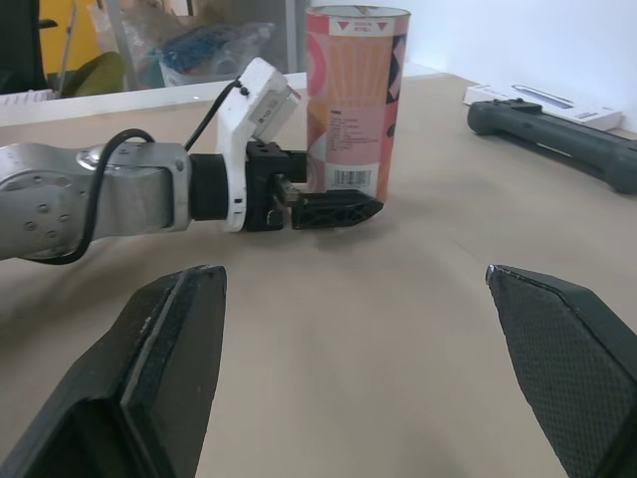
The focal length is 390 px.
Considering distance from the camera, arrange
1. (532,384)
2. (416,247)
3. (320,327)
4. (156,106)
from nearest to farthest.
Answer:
1. (532,384)
2. (320,327)
3. (416,247)
4. (156,106)

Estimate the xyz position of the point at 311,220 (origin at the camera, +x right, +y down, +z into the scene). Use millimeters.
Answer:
(-6, -14, 280)

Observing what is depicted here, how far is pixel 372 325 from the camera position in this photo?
21.8cm

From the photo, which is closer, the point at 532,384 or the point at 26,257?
the point at 532,384

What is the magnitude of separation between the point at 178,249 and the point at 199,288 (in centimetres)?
21.4

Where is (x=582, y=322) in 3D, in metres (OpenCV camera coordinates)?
(0.046, 0.014, 0.067)

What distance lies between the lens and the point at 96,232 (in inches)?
9.50

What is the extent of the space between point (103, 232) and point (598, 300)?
25.7 cm

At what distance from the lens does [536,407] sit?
0.267ft

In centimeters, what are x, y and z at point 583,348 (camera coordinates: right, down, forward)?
(4.5, 1.9, 6.6)

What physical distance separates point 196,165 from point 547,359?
9.39 inches

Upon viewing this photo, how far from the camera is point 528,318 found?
0.084 metres

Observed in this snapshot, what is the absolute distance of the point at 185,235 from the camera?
0.291 meters

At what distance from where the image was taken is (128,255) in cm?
27.2

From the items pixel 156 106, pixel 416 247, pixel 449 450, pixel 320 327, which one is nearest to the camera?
pixel 449 450

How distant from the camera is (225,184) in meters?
0.267

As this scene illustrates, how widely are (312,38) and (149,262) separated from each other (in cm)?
18.4

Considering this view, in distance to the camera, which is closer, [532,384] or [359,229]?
[532,384]

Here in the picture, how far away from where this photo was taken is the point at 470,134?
0.482m

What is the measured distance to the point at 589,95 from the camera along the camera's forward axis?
1.781ft

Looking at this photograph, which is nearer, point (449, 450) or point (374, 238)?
point (449, 450)

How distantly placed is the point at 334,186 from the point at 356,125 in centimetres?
4.9
